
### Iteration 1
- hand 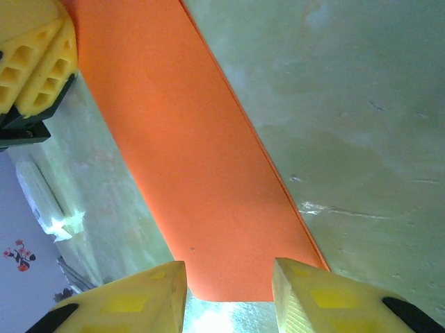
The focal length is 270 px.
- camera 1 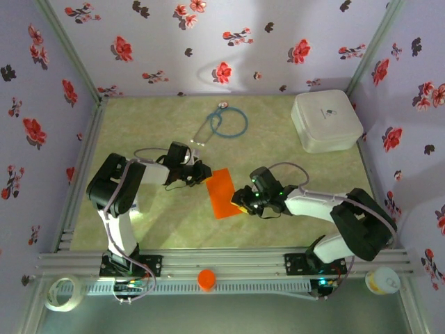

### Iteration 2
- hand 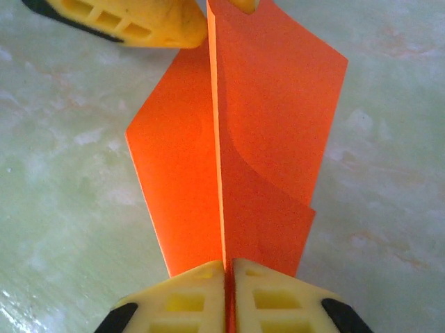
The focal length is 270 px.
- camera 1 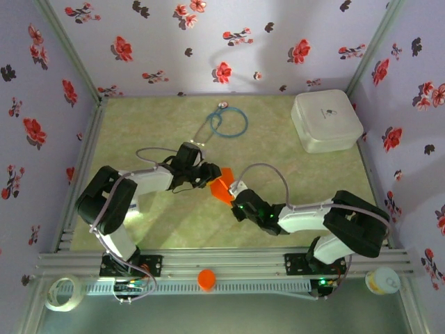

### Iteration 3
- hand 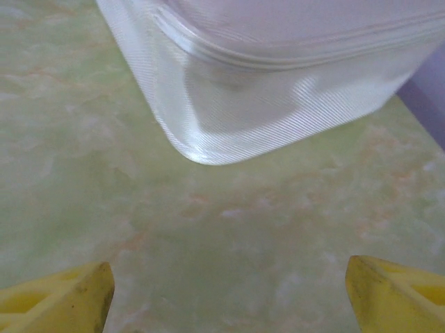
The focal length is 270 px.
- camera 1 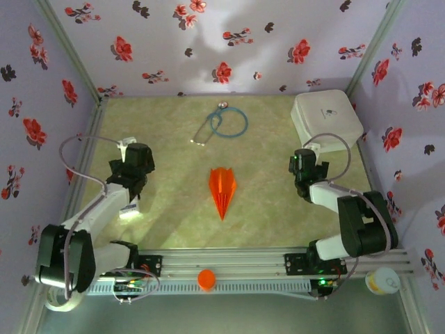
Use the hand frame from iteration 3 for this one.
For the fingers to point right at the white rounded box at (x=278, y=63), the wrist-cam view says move up.
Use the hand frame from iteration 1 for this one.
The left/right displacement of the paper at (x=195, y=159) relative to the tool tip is 1.5 centimetres to the left.
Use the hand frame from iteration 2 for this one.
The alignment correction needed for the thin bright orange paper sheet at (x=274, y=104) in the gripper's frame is 2.5 centimetres to the right and 4.1 centimetres up.
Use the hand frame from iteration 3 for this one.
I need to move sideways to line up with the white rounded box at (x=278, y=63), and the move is 2.3 centimetres to the right.
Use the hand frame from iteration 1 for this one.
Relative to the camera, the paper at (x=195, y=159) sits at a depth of 12.3 centimetres.
